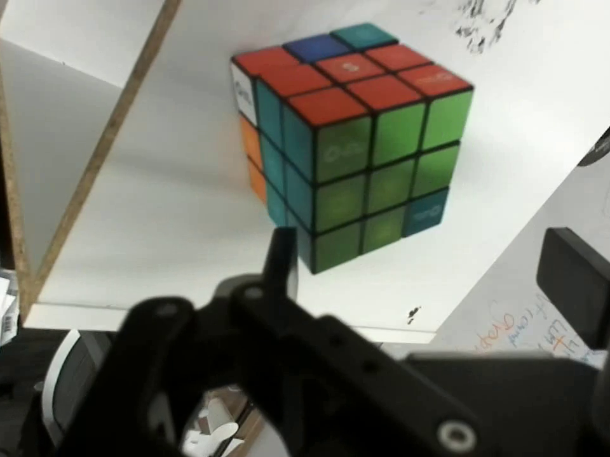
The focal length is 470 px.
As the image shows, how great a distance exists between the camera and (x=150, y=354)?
9.2 cm

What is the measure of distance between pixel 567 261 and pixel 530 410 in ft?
0.249

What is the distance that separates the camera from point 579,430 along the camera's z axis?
0.231 feet

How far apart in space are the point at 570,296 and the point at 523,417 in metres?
0.075

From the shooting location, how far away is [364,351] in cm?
8.5

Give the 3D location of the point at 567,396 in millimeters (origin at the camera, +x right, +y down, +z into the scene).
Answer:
(47, 30, 80)

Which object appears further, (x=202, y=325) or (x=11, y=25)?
(x=11, y=25)

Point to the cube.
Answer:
(347, 139)

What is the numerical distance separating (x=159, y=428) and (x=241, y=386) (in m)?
0.039

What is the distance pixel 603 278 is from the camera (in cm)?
12.2

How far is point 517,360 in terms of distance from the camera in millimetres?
92

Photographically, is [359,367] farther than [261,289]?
No

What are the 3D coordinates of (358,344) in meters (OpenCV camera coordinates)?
(0.010, 0.022, 0.087)

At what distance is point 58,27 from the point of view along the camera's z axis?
0.405 m

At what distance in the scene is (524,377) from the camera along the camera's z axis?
8.6cm

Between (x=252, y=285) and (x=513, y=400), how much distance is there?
0.212 feet

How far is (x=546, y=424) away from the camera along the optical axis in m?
0.075

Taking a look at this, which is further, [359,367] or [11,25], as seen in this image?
[11,25]
